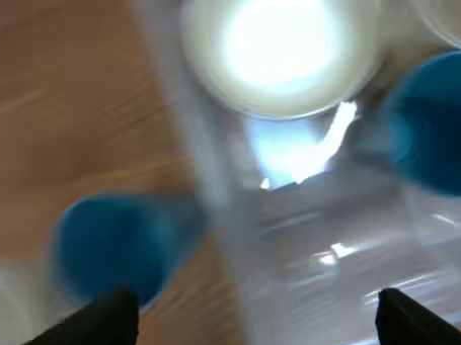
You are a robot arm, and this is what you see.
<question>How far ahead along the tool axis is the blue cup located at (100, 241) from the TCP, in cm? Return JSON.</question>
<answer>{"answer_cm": 16.8}</answer>
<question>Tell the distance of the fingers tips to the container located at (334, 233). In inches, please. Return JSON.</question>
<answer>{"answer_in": 11.8}</answer>
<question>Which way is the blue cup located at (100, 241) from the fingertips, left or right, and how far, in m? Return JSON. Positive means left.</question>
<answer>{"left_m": 0.142}</answer>
